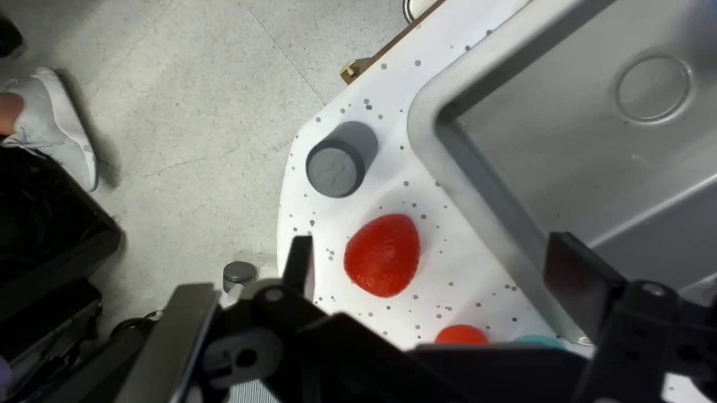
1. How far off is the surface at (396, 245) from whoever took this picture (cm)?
around 24.2 cm
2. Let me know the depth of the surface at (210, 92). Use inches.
around 32.8 in
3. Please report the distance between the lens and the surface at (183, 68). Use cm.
around 82.9 cm
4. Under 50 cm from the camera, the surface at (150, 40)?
no
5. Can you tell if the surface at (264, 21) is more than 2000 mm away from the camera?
no
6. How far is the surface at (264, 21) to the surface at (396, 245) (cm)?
around 66.2 cm
